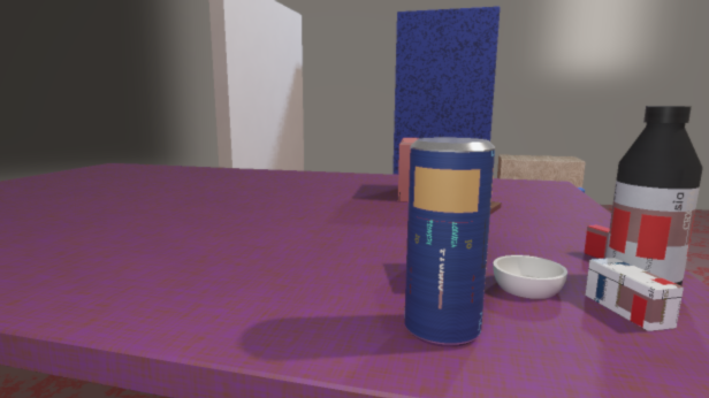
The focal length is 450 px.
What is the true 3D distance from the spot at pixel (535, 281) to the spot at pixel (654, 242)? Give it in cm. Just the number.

10

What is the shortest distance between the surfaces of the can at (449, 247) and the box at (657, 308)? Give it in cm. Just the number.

12

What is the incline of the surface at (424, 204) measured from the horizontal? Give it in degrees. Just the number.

90

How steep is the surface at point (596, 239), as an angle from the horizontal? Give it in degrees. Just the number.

90

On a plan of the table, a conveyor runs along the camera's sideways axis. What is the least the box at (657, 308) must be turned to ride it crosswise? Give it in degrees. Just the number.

13

